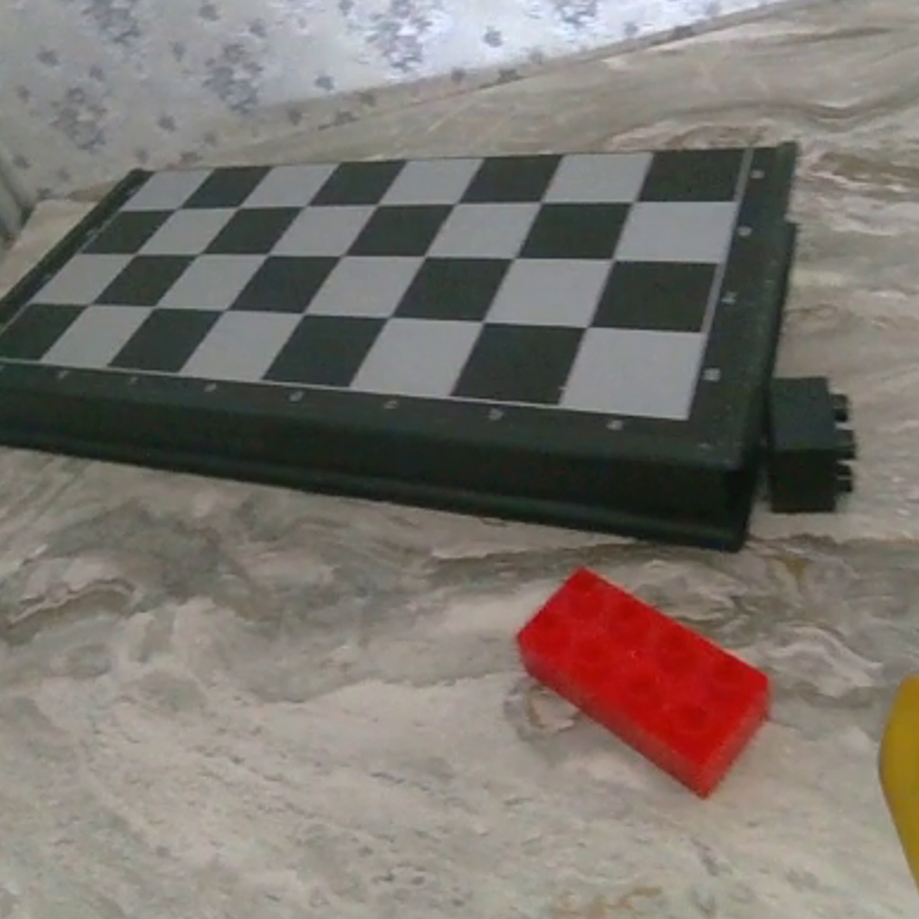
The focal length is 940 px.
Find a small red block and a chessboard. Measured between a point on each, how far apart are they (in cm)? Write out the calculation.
Small red block: at (620, 661), depth ~ 25.6 cm
Chessboard: at (495, 336), depth ~ 34.3 cm
Gap across the image ~ 9.7 cm
Depth gap = 34.3 - 25.6 = 8.7 cm
Distance = sqrt(gap across the image**2 + depth gap**2) = sqrt(9.7**2 + 8.7**2) = 13.0 cm
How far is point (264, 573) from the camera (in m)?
0.341
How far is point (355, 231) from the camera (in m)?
0.423
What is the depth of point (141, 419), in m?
0.384
